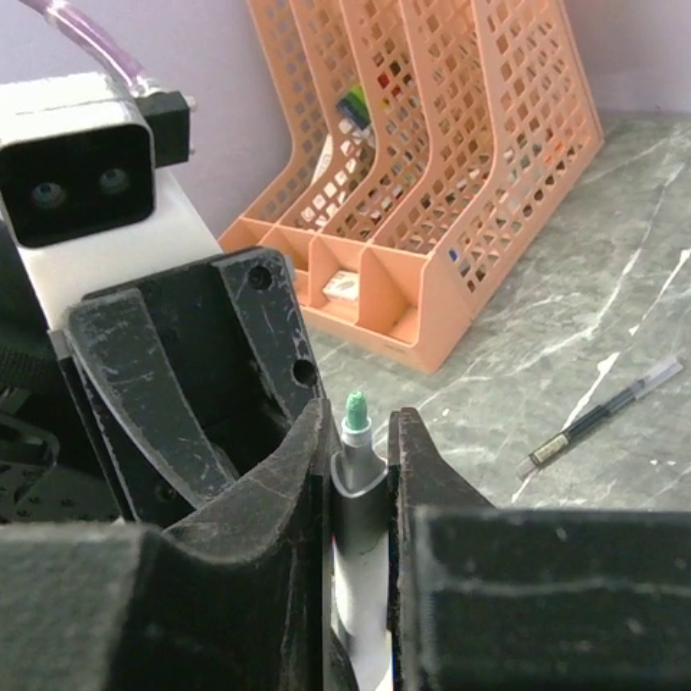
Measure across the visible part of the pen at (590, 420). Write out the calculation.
Physical span ≈ 14.3 cm
Edge pixels: (518, 472), (678, 359)
Span in the image = √((678 - 518)² + (472 - 359)²) = 196 px
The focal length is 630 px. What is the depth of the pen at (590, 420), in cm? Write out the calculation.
Depth = focal length · physical span / span in the image = 630 · 14.3 / 196 = 46.0 cm
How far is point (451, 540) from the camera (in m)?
0.035
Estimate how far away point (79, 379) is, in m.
0.191
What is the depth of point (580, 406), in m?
0.472
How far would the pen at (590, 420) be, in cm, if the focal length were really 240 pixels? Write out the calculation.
Depth = focal length · physical span / span in the image = 240 · 14.3 / 196 = 17.5 cm
